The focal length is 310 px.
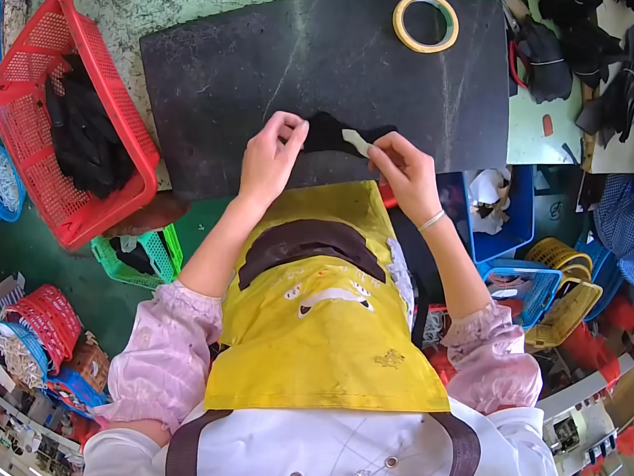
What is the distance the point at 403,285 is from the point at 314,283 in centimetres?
23.3

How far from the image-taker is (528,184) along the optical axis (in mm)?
824

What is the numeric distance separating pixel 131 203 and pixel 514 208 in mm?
1148

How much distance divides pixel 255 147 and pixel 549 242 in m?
1.804

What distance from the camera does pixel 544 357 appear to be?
1.642 meters

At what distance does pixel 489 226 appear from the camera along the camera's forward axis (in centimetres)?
100.0

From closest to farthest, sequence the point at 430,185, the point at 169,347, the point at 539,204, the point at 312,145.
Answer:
the point at 169,347 → the point at 430,185 → the point at 312,145 → the point at 539,204

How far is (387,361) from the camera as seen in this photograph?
224 mm

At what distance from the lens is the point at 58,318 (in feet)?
5.457

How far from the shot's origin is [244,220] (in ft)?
1.146

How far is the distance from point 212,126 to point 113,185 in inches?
8.92

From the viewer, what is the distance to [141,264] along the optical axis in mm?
1261

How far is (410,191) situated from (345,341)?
20.5cm

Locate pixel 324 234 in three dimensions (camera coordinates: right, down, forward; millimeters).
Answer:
(12, -5, 470)

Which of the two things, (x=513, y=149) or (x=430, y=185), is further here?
(x=513, y=149)

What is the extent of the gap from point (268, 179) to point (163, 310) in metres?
0.192

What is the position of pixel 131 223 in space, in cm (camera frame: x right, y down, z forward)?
(-37.4, -2.3, 53.3)

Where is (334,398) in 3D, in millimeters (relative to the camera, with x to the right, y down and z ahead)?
(12, 109, 186)

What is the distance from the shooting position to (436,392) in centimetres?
20.8

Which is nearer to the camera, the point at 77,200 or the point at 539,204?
the point at 77,200

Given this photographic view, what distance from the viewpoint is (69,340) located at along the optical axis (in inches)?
68.72

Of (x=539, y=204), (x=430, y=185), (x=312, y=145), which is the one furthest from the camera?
(x=539, y=204)
